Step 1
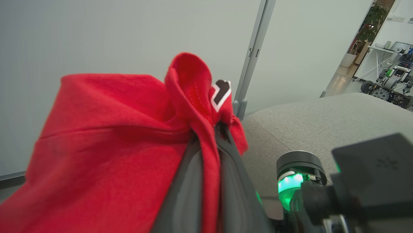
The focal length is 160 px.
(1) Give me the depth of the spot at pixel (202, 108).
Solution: 88 mm
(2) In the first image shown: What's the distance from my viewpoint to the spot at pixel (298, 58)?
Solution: 898 mm
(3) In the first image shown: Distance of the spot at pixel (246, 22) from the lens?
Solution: 618 mm
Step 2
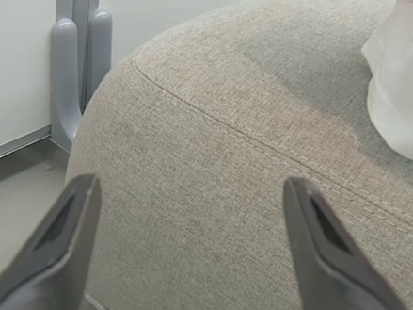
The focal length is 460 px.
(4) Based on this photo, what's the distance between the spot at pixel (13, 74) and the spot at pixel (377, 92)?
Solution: 458 mm
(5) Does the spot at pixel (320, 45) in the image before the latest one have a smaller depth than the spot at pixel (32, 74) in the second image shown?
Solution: No
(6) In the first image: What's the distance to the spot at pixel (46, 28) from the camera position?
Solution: 348 mm
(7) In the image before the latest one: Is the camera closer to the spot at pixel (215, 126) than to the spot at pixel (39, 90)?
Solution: Yes
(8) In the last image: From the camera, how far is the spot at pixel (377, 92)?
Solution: 285 mm
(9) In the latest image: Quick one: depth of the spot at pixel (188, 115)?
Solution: 311 mm
